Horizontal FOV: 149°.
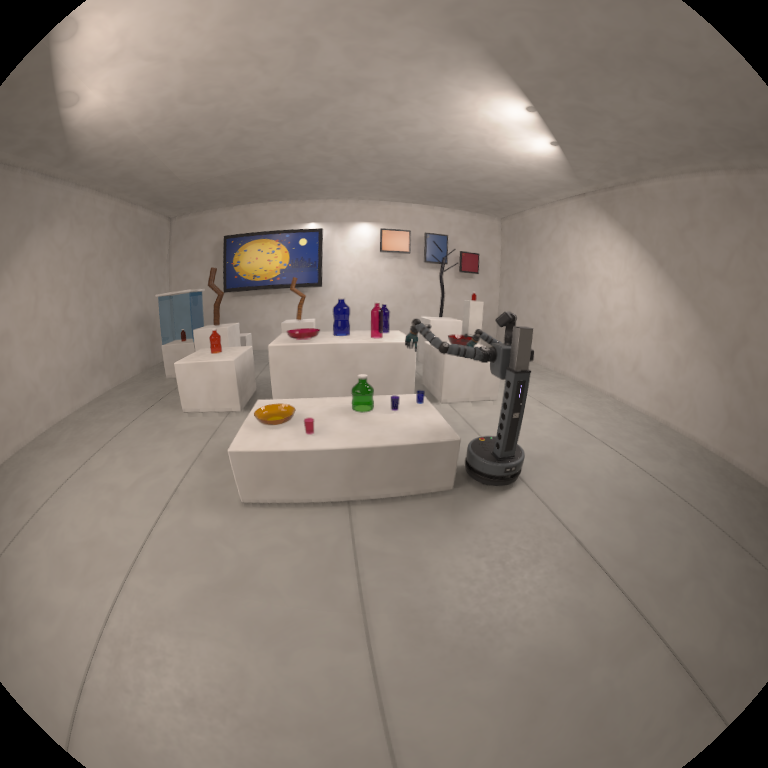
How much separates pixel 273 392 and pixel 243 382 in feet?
1.87

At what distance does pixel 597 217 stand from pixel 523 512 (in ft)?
16.11

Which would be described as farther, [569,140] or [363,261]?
[363,261]

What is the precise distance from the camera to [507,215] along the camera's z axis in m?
6.07

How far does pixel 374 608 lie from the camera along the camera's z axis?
1050 millimetres

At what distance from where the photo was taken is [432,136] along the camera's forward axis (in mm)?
2832

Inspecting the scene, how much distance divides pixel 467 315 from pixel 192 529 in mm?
5493

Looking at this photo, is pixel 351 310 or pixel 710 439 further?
pixel 351 310

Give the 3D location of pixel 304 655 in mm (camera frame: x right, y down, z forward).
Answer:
(-320, 1091, 787)

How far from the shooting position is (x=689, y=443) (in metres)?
2.15

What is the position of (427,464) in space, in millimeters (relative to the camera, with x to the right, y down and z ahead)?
(276, 511, 1800)

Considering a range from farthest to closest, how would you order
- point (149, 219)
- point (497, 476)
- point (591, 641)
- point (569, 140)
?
point (149, 219) → point (569, 140) → point (497, 476) → point (591, 641)

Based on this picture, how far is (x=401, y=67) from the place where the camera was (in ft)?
4.91

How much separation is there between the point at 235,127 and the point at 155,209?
12.400ft

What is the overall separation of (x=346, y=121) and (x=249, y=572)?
4324mm

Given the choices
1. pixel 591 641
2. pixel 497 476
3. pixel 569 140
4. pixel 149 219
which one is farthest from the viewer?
pixel 149 219

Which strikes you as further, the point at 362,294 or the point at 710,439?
the point at 362,294

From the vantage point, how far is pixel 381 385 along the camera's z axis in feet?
10.27

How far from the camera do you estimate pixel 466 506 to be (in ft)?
5.72

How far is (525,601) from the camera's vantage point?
101.3 centimetres

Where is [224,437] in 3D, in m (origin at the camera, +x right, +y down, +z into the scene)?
(-1.528, 0.512, 2.490)

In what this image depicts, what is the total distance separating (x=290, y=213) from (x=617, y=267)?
654.9cm

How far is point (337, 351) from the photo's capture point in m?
2.94
